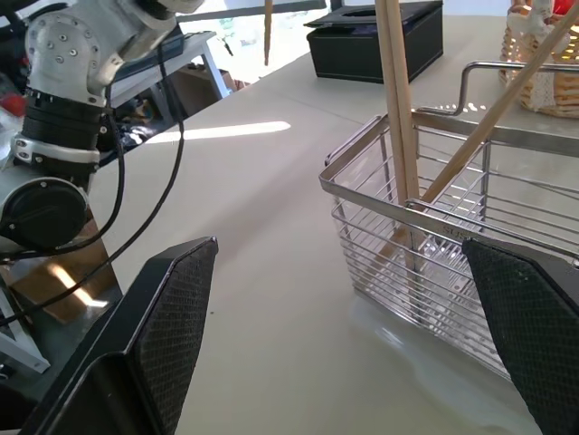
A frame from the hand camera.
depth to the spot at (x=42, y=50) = 264 millimetres
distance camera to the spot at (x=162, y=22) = 282 millimetres
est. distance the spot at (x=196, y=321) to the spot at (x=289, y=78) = 720 millimetres
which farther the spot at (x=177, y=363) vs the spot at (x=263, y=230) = the spot at (x=263, y=230)
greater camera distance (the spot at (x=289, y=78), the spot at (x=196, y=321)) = the spot at (x=289, y=78)
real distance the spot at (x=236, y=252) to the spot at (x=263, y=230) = 40 millimetres
